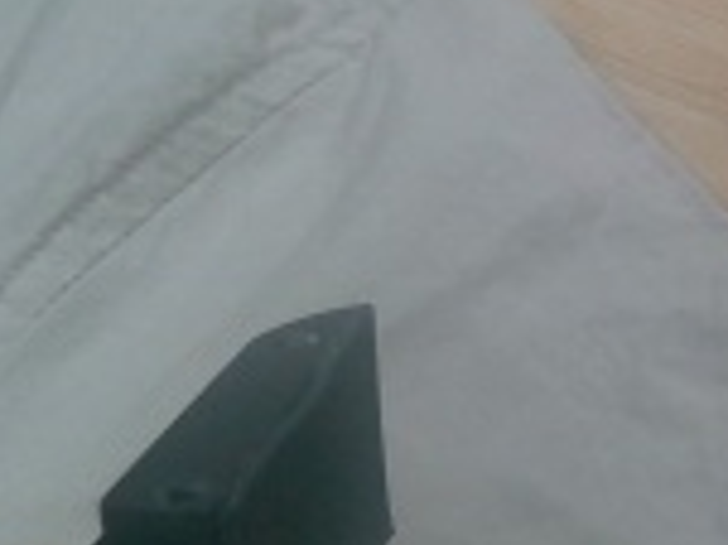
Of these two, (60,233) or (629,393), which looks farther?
(60,233)

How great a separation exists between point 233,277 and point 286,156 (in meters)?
0.021

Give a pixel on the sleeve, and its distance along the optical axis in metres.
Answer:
[619,455], 0.117 metres

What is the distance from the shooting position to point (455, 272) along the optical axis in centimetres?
13.6

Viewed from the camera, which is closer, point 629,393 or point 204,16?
point 629,393

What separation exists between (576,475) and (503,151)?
4.9cm

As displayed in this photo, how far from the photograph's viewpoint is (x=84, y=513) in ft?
0.363

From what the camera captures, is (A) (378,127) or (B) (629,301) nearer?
(B) (629,301)

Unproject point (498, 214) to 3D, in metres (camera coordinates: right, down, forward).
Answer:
(0.018, -0.008, 0.140)

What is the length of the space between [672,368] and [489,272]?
0.027m

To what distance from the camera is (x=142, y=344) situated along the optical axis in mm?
140

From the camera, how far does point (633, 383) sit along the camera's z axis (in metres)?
0.122

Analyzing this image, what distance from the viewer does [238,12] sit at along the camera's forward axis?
0.520 ft

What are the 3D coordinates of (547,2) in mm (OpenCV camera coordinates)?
(28, -42, 162)

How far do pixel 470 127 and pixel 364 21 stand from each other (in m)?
0.028

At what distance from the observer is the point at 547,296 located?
13.1cm

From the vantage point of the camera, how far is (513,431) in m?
0.122

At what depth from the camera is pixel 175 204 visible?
0.494 feet
